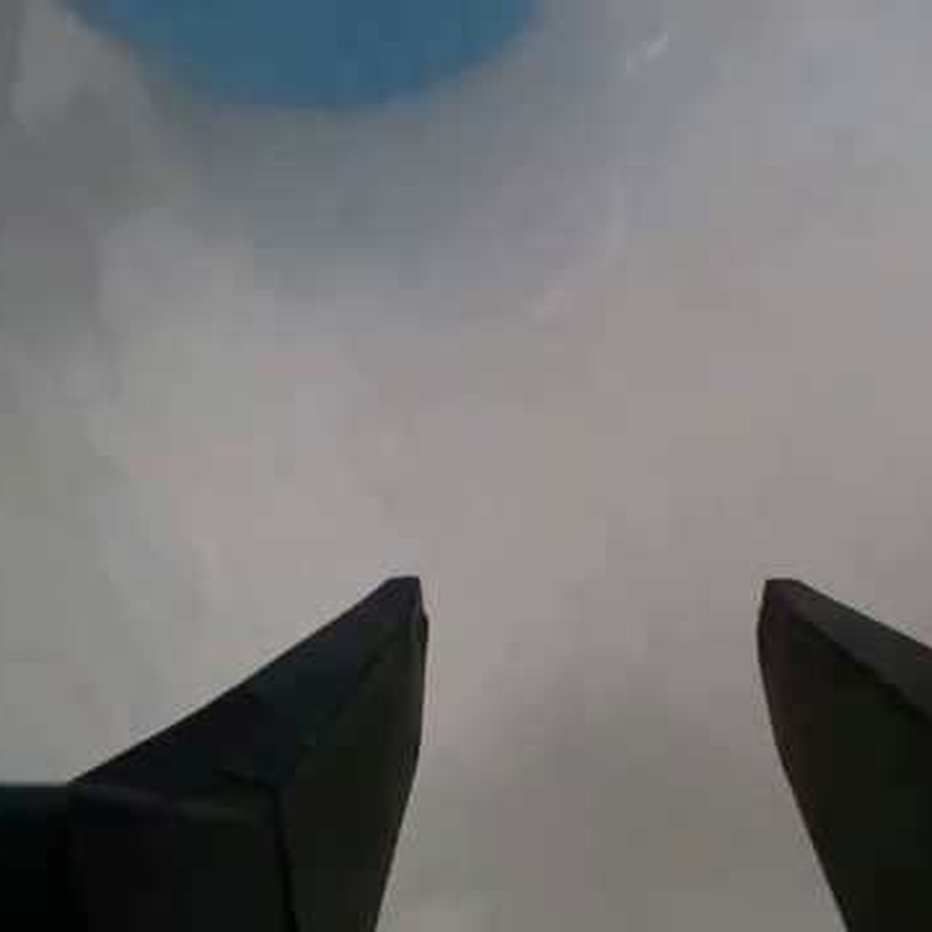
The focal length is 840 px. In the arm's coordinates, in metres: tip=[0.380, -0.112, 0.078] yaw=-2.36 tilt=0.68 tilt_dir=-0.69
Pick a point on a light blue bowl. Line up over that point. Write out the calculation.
Light blue bowl: pixel (299, 53)
Spot straight below the gripper: (582, 671)
Error right in the image ≈ -0.067 m
Error up in the image ≈ 0.145 m
Image right, in the arm's axes = (cos(yaw), sin(yaw)) = (cos(-2.36), sin(-2.36)) = (-0.710, -0.704)
Image up, in the arm's axes = (-sin(yaw), cos(yaw)) = (0.704, -0.710)
Move = error right * image right + error up * image up = -0.067 * (-0.710, -0.704) + 0.145 * (0.704, -0.710) = (0.150, -0.056) m
Goal = tip + move = (0.380, -0.112) + (0.150, -0.056) = (0.530, -0.168) m
Distance to move = sqrt(0.150^2 + (-0.056)^2) = 0.160 m
Lined up to begin with (within 0.02 m)? 0.160 >= 0.02, so no
